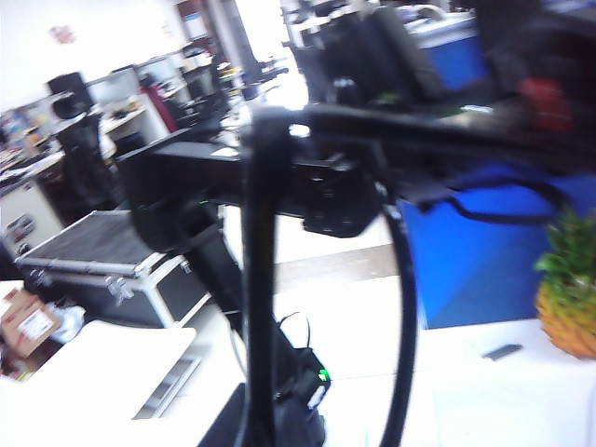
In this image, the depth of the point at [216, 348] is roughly 72.8in.
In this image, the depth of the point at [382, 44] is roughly 9.5in.
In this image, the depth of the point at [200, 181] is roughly 15.9in.
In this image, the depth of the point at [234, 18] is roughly 182.6in.
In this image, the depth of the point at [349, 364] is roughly 27.2in.
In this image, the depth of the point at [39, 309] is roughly 79.9in.
